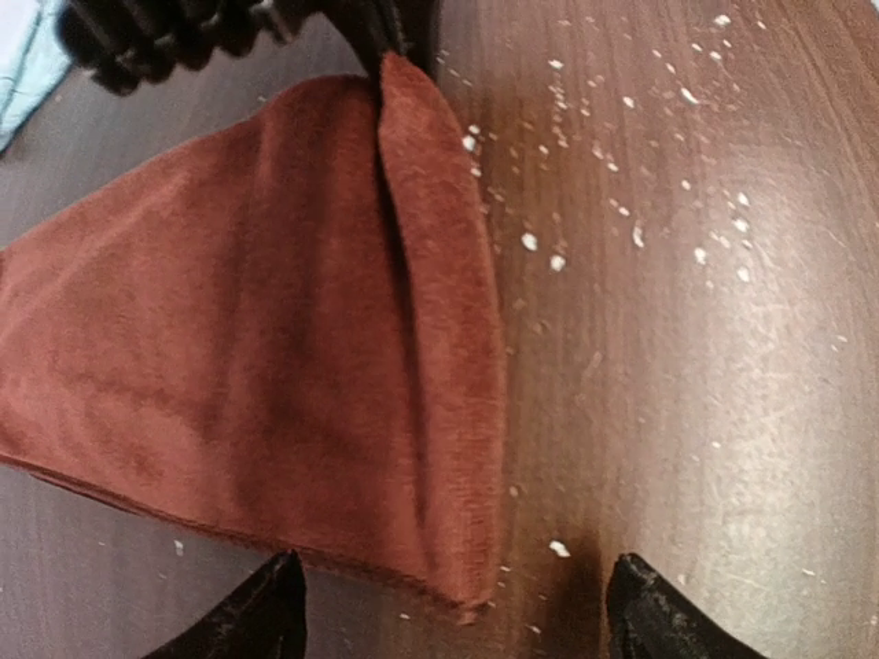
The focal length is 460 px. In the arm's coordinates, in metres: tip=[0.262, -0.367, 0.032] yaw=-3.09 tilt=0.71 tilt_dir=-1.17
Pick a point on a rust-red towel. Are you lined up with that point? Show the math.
Rust-red towel: pixel (252, 349)
Where the gripper would land if lowered straight down: (468, 571)
Error right in the image ≈ -0.064 m
Error up in the image ≈ 0.057 m
Image right, in the arm's axes = (cos(yaw), sin(yaw)) = (cos(-3.09), sin(-3.09)) = (-0.999, -0.052)
Image up, in the arm's axes = (-sin(yaw), cos(yaw)) = (0.052, -0.999)
Move = error right * image right + error up * image up = -0.064 * (-0.999, -0.052) + 0.057 * (0.052, -0.999) = (0.067, -0.054) m
New position = tip + move = (0.262, -0.367) + (0.067, -0.054) = (0.329, -0.421) m
Distance to move = sqrt(0.067^2 + (-0.054)^2) = 0.086 m
Lined up (within 0.02 m)? 0.086 >= 0.02, so no
